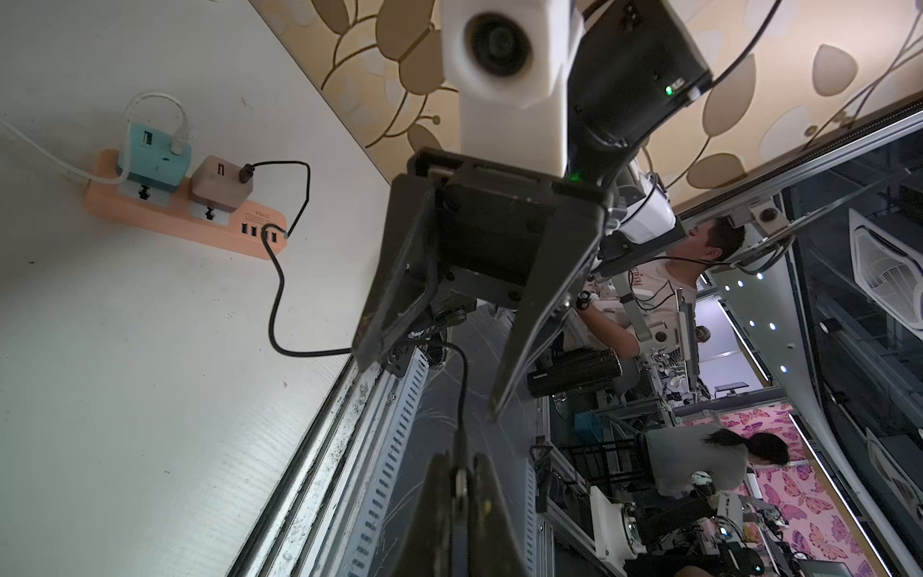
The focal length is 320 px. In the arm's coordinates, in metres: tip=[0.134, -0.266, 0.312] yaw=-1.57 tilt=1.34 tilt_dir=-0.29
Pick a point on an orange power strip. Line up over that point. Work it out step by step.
Orange power strip: pixel (168, 217)
Spot straight below the gripper: (139, 546)
Gap right in the image ≈ -0.111 m (measured in the arm's xy plane; from this camera angle, the point appears right of the landing spot)
Gap up in the image ≈ 0.221 m
Image right, in the arm's axes = (cos(yaw), sin(yaw)) = (cos(-1.57), sin(-1.57)) = (0.001, -1.000)
Image up, in the arm's axes = (-sin(yaw), cos(yaw)) = (1.000, 0.001)
Move = gap right * image right + gap up * image up = -0.111 * (0.001, -1.000) + 0.221 * (1.000, 0.001) = (0.221, 0.111) m
Target = tip + move = (0.134, -0.266) + (0.221, 0.111) = (0.355, -0.155) m
Distance to move = sqrt(0.221^2 + 0.111^2) = 0.247 m
Lined up before the move (within 0.02 m)? 0.247 >= 0.02, so no
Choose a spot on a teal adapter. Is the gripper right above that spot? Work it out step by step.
Teal adapter: pixel (158, 169)
Spot straight below the gripper: (139, 546)
Gap right in the image ≈ -0.135 m (measured in the arm's xy plane; from this camera angle, the point appears right of the landing spot)
Gap up in the image ≈ 0.232 m
Image right, in the arm's axes = (cos(yaw), sin(yaw)) = (cos(-1.57), sin(-1.57)) = (0.001, -1.000)
Image up, in the arm's axes = (-sin(yaw), cos(yaw)) = (1.000, 0.001)
Move = gap right * image right + gap up * image up = -0.135 * (0.001, -1.000) + 0.232 * (1.000, 0.001) = (0.232, 0.135) m
Target = tip + move = (0.134, -0.266) + (0.232, 0.135) = (0.366, -0.131) m
Distance to move = sqrt(0.232^2 + 0.135^2) = 0.268 m
Lined up (within 0.02 m)? 0.268 >= 0.02, so no
